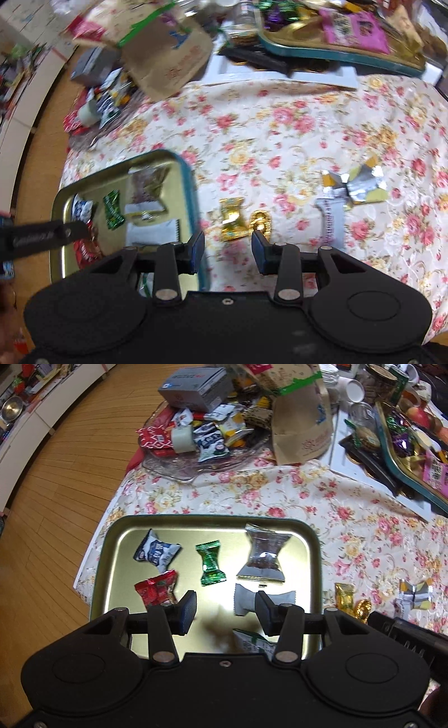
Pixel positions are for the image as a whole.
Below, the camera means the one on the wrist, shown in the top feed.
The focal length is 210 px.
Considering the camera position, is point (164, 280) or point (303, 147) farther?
point (303, 147)

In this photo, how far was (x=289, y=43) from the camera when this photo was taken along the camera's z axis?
0.220m

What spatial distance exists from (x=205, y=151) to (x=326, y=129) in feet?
0.534

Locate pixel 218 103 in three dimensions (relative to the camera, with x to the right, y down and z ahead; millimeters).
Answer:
(-16, -114, 284)

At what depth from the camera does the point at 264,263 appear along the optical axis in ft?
0.303

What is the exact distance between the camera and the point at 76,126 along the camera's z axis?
337 millimetres

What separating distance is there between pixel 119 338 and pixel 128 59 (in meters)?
0.337

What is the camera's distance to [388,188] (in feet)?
0.653

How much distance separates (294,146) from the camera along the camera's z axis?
247mm

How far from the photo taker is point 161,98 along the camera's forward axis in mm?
309

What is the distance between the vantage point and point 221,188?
0.847 ft

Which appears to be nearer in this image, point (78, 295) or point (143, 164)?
point (78, 295)

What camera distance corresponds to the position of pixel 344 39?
0.696ft

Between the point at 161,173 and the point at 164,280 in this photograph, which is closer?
the point at 164,280

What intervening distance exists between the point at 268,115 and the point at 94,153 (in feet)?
1.025

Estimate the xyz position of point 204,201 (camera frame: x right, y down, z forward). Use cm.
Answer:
(-3.1, 2.2, 25.9)

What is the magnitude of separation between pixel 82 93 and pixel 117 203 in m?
0.328
